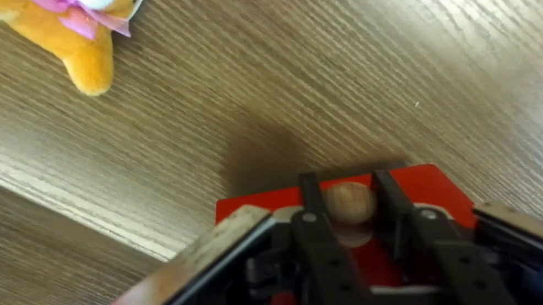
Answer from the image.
Locate the round wooden knob and estimate the distance from the camera (centimeters). 351,202, 13.9 centimeters
What is the true 3D distance from the point at 86,34 to the point at 70,242 (centimeters)? approx. 12.5 centimeters
How far does the worktop @ 315,39 lie from the point of view of this shot (centimeters)? approx. 19.4 centimeters
So how far away from us is the orange plush toy @ 61,39 in this picture (centimeters)? approx. 16.1 centimeters
So how far is the point at 76,283 from the point at 387,125 (centimeters)? approx. 20.0 centimeters
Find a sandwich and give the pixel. not in view
